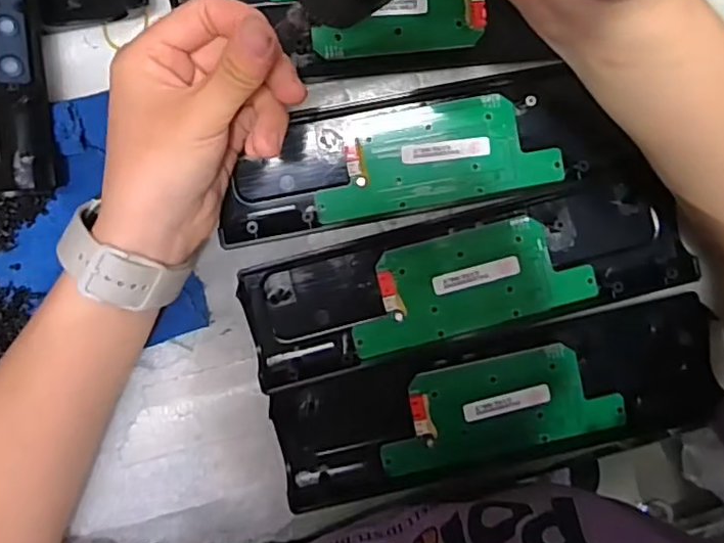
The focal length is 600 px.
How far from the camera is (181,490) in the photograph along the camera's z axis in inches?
14.25

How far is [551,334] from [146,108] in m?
0.25

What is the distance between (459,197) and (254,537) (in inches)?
8.97

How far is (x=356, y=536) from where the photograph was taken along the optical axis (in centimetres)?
34.0

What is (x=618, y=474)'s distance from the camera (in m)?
1.17

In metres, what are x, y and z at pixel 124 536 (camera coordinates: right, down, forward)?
(-0.136, 0.148, 0.369)

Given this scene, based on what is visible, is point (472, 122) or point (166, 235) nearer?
point (166, 235)

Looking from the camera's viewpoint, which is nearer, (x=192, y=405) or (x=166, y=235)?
(x=166, y=235)

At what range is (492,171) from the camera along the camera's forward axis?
1.087 feet

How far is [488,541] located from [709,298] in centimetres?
18.0

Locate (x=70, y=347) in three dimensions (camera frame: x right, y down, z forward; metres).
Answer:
(-0.129, 0.032, 0.274)

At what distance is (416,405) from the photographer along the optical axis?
34.4 cm

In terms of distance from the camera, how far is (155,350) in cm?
35.0

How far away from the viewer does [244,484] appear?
358 millimetres

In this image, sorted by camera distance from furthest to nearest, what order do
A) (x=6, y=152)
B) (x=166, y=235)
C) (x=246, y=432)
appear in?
(x=246, y=432) → (x=6, y=152) → (x=166, y=235)

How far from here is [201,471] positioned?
359mm

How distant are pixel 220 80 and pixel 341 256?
134 millimetres

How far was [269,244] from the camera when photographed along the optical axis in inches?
13.70

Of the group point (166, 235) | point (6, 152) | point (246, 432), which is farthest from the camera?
point (246, 432)

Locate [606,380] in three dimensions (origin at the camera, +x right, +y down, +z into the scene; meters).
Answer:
(0.138, 0.059, 0.355)

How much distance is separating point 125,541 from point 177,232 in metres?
0.20

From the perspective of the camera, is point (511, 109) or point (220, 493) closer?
point (511, 109)

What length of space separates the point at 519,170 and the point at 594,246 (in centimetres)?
6.4
